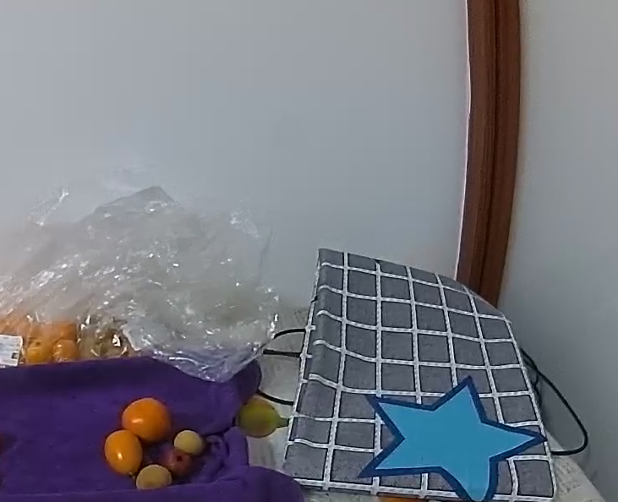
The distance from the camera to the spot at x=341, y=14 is 0.622 m.
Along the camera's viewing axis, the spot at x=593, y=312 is 0.534 m out.
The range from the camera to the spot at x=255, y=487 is 0.343 m.
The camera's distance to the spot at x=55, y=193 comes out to 0.608 m.
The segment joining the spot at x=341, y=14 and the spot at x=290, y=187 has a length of 0.241 m.
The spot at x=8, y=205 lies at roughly 0.594 m from the camera.
